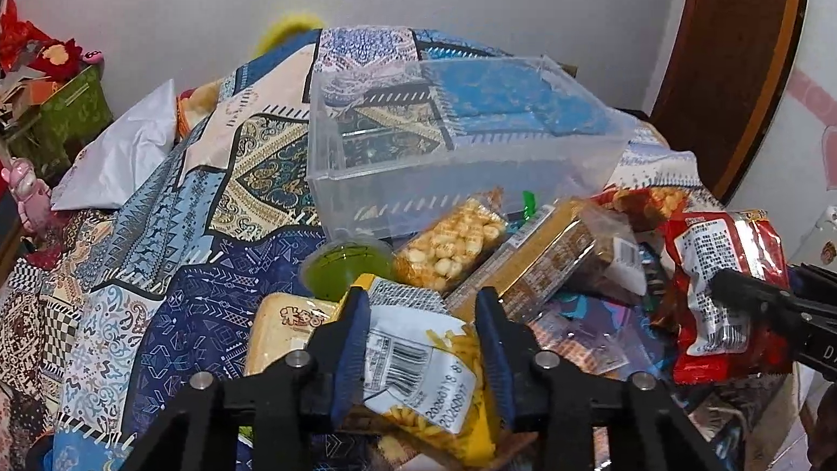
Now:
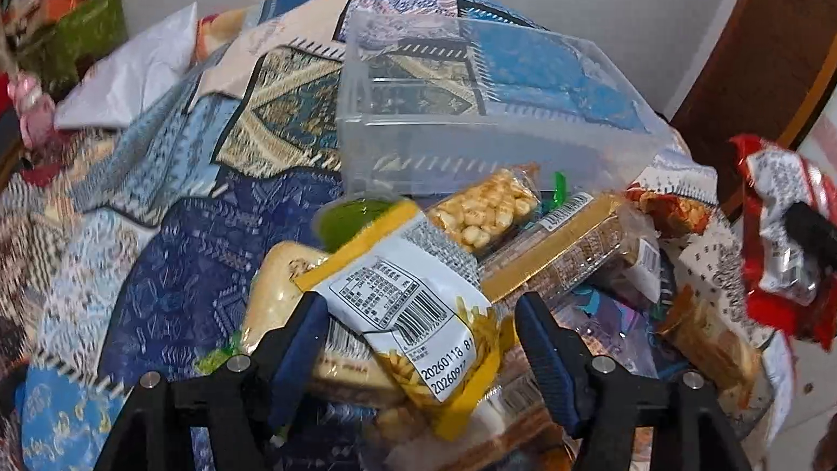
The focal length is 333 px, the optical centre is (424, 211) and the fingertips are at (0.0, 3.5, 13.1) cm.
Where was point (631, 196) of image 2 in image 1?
[603, 199]
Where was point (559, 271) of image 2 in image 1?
[531, 283]
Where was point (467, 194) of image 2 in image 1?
[436, 229]
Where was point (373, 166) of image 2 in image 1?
[353, 217]
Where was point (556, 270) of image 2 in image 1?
[528, 283]
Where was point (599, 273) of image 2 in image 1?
[577, 278]
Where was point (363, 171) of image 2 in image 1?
[343, 222]
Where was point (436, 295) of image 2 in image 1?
[408, 340]
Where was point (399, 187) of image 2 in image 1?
[378, 232]
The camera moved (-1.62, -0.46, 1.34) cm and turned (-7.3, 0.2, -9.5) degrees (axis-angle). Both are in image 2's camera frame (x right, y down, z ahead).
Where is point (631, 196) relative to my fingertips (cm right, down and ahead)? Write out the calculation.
Match in image 1: (603, 199)
Lens distortion: too large to triangulate
Estimated depth ≈ 23.4 cm
Right of the camera ≈ 16.9 cm
Down from the camera ≈ -1.2 cm
Offset = (right, down, depth) − fingertips = (16.9, -1.2, 23.4) − (0.0, 3.5, 13.1) = (16.9, -4.7, 10.3) cm
Would the fingertips close on that exact spot? no
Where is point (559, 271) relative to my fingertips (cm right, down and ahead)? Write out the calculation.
Match in image 1: (531, 283)
Lens distortion: too large to triangulate
Estimated depth ≈ 14.4 cm
Right of the camera ≈ 6.3 cm
Down from the camera ≈ 2.8 cm
Offset = (right, down, depth) − fingertips = (6.3, 2.8, 14.4) − (0.0, 3.5, 13.1) = (6.3, -0.7, 1.3) cm
Would the fingertips close on that exact spot? no
